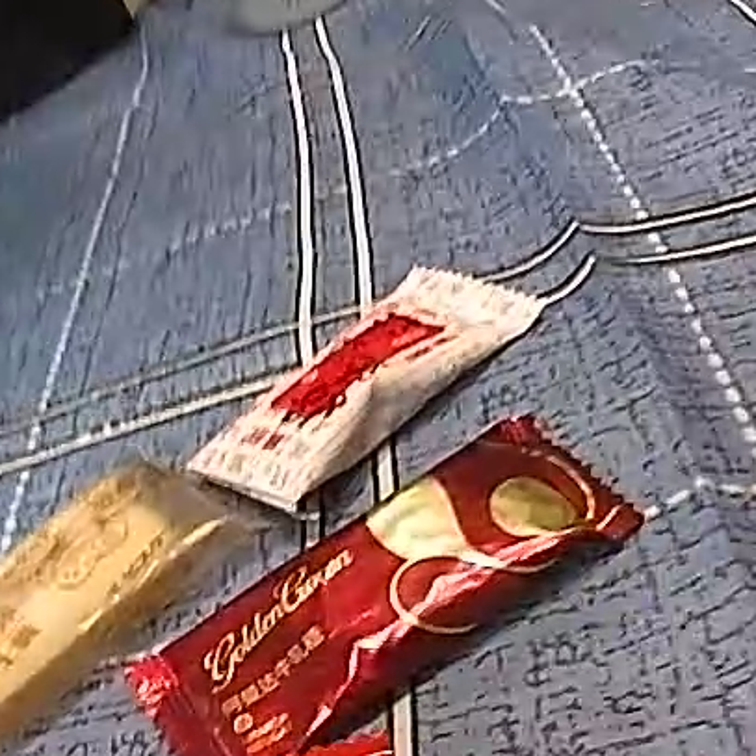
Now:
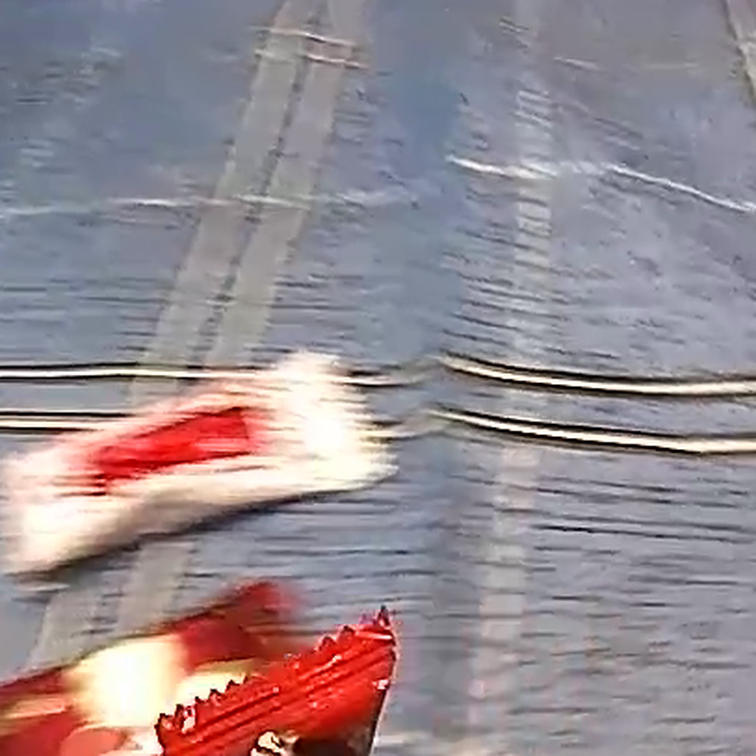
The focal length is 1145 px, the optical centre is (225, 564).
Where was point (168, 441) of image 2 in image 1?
[350, 357]
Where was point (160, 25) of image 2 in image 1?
[165, 112]
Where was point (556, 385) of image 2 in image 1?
[678, 222]
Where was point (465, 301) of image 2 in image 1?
[566, 190]
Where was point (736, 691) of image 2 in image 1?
out of view
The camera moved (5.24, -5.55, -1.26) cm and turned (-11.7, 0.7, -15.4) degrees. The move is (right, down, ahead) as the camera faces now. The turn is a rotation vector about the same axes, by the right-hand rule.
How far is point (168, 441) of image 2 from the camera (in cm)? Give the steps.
Same point in image 1: (350, 357)
Lens distortion: small
Corrected for the turn = (350, 357) rotated by (11.7, -0.7, 15.4) degrees = (428, 148)
Disparity in y = 148 - 441 = -293 px
Pixels from centre = 148 - 564 = -416 px
Depth = (focal length * move down - pixels from centre * move ahead) / disparity = (1145 * (-5.55) - (-416) * (-1.26)) / (-293) = (-6354.75 - 524.16) / (-293) = -6878.91 / (-293) = 23.5 cm
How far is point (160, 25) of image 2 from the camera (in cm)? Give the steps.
Same point in image 1: (165, 112)
Lens distortion: too large to triangulate
Estimated depth ≈ 37.4 cm
